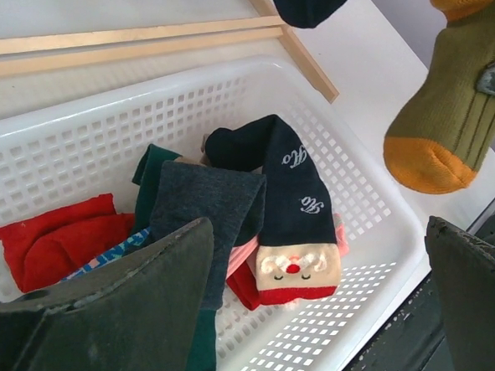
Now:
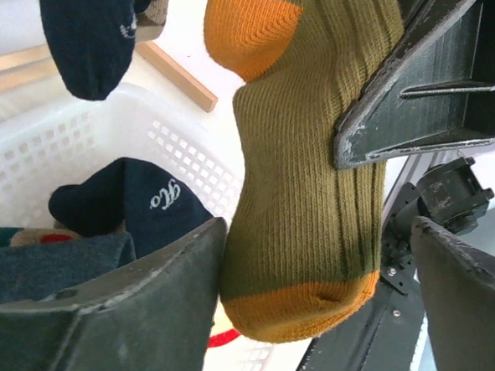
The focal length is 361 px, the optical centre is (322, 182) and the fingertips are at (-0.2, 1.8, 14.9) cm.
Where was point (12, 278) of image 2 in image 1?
[180, 185]
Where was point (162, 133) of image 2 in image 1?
[298, 107]
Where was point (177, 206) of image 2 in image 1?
[301, 168]
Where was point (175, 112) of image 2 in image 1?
[312, 91]
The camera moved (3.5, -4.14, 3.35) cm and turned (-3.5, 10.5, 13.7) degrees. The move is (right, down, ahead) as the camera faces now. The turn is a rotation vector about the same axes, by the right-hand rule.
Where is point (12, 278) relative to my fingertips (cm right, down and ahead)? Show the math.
Same point in image 1: (180, 185)
Lens distortion: small
Without the rotation = (180, 185) rotated by (3.5, -10.5, -13.7) degrees = (100, 207)
Parallax in x = 100 - 12 = 88 px
Pixels from centre = 100 - 322 = -222 px
Depth = (focal length · move right - pixels from centre · move ahead) / parallax = (361 · 3.5 - (-222) · 3.35) / 88 = (1263.5 - (-743.7)) / 88 = 2007.2 / 88 = 22.8 cm
Right of the camera ≈ -19.8 cm
Down from the camera ≈ 6.1 cm
From the fingertips = (right, down, depth) - fingertips = (-19.8, 6.1, 22.8) - (-0.2, 1.8, 14.9) = (-19.6, 4.3, 7.9) cm
If I closed now, would that point be between the fingertips? no
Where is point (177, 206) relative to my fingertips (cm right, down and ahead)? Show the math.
Same point in image 1: (301, 168)
Lens distortion: small
Without the rotation = (301, 168) rotated by (3.5, -10.5, -13.7) degrees = (228, 159)
Parallax in x = 228 - 177 = 51 px
Pixels from centre = 228 - 322 = -94 px
Depth = (focal length · move right - pixels from centre · move ahead) / parallax = (361 · 3.5 - (-94) · 3.35) / 51 = (1263.5 - (-314.9)) / 51 = 1578.4 / 51 = 30.9 cm
Right of the camera ≈ -12.6 cm
Down from the camera ≈ 2.1 cm
From the fingertips = (right, down, depth) - fingertips = (-12.6, 2.1, 30.9) - (-0.2, 1.8, 14.9) = (-12.4, 0.3, 16.0) cm
If I closed now, would that point be between the fingertips? no
